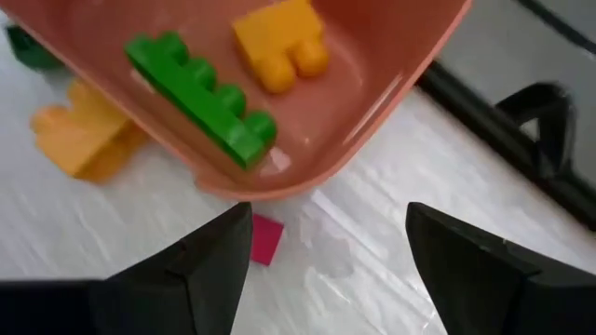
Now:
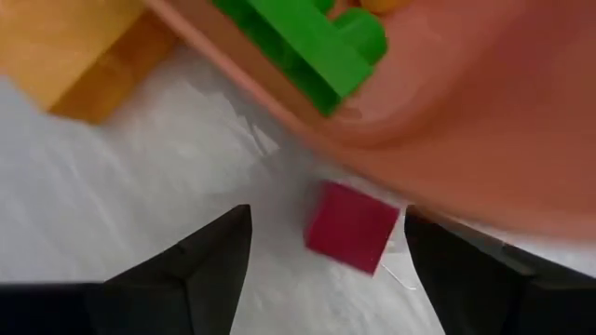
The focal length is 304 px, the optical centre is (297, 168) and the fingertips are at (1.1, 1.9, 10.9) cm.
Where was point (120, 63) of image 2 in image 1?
[116, 146]
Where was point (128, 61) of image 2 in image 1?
[120, 145]
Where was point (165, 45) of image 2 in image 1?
[143, 135]
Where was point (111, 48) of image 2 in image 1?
[111, 138]
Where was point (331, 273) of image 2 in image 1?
[264, 272]
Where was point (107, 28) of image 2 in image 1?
[109, 126]
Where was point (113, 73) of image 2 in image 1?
[111, 152]
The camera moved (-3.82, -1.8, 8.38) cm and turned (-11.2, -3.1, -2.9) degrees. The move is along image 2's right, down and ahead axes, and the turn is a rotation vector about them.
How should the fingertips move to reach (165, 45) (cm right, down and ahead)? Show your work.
Same point in image 1: (143, 135)
Lens distortion: small, but the shift is too small to rely on once the turn is undone
Depth by eye ~ 14.3 cm
Right of the camera = (x - centre x) * depth / focal length = (165 - 297) * 14.3 / 304 = -6.2 cm
Down from the camera = (y - centre y) * depth / focal length = (45 - 168) * 14.3 / 304 = -5.8 cm
Offset = (right, down, depth) - fingertips = (-6.2, -5.8, 14.3) - (1.1, 1.9, 10.9) = (-7.3, -7.7, 3.4) cm
Would the fingertips close on that exact spot? no
